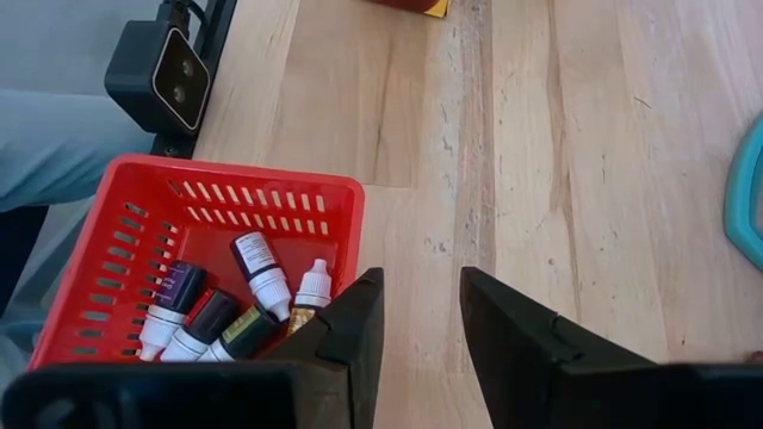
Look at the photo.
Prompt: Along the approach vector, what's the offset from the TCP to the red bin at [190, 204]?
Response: 87 mm.

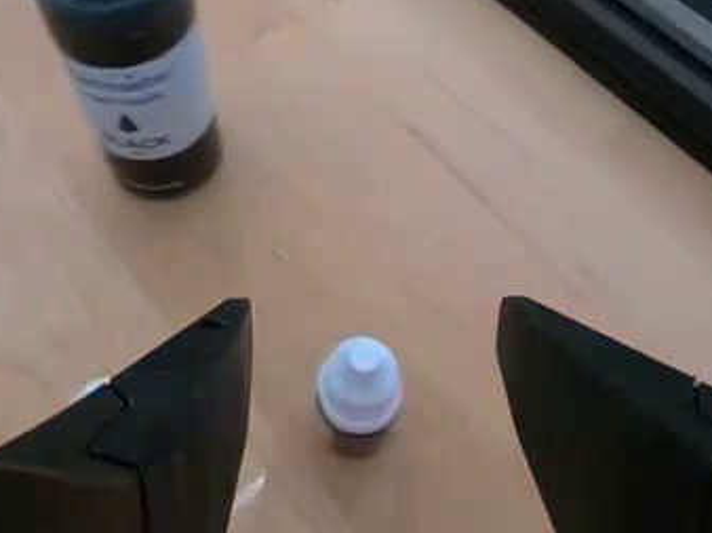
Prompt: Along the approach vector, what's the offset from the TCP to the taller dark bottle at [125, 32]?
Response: 50 mm.

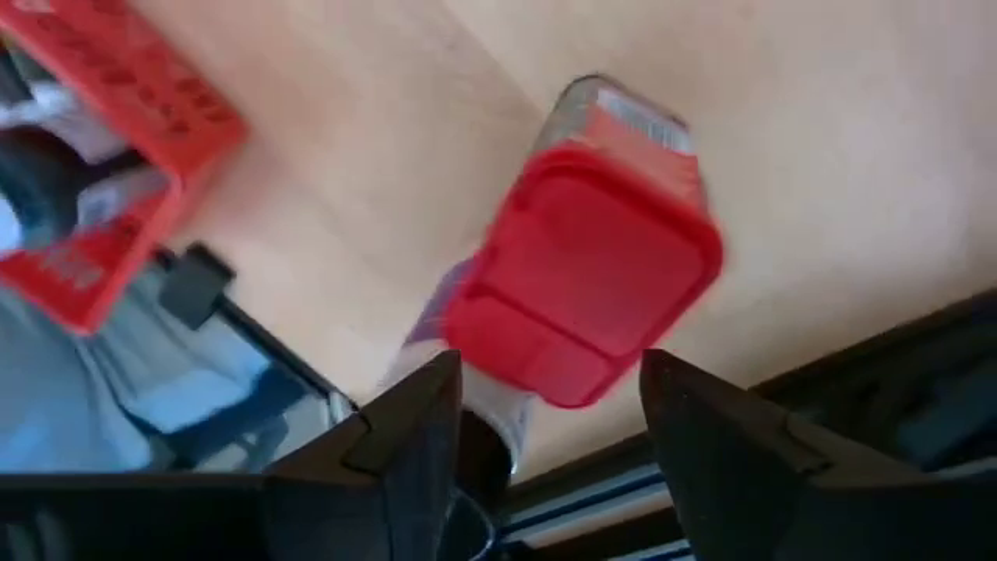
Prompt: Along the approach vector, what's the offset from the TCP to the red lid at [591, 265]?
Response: 8 mm.

